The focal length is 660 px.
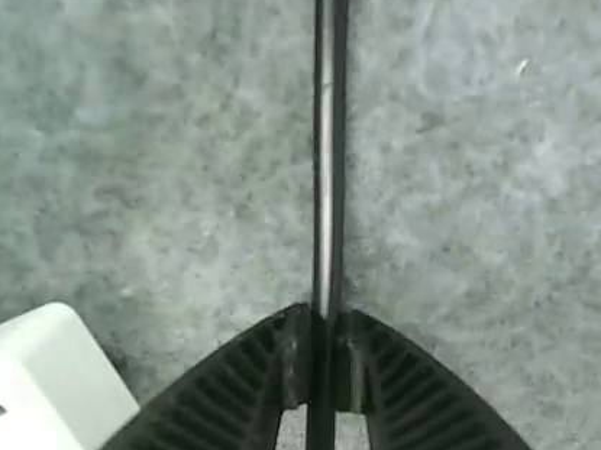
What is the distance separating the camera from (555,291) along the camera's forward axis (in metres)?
0.141

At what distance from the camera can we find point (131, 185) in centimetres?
13.5

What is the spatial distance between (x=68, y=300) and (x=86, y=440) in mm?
30

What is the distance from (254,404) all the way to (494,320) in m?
0.064

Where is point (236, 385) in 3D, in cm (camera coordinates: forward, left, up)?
(10.7, 1.0, -2.6)

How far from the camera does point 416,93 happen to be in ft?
0.422

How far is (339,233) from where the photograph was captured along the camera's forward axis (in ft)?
0.440

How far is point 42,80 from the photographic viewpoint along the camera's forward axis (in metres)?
0.129

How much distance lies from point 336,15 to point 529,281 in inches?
2.74

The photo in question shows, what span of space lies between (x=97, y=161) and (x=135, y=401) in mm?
54

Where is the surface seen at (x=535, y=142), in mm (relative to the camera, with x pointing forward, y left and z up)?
(131, -48, 17)

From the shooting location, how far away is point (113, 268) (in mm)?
141

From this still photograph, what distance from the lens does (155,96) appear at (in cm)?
12.9

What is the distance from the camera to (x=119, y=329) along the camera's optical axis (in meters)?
0.146

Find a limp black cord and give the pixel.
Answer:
(330, 49)
